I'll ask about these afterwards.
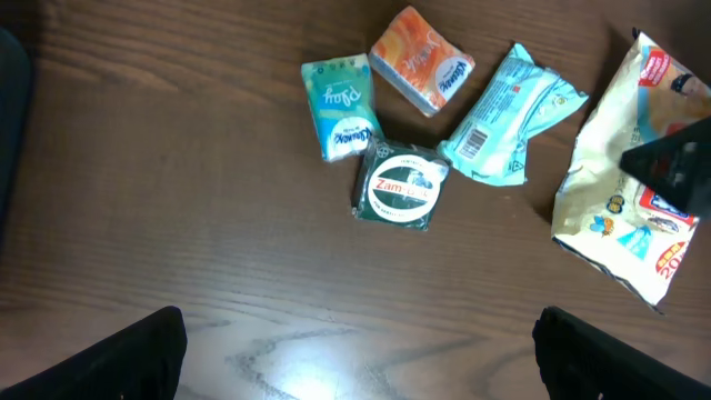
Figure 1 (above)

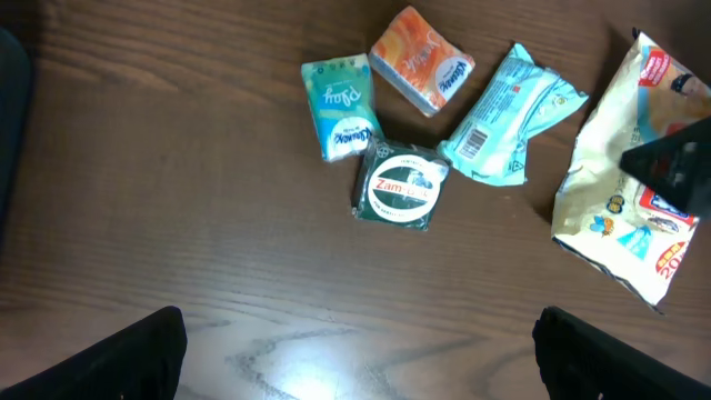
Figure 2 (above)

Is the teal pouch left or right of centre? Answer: right
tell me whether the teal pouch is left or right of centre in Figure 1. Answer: right
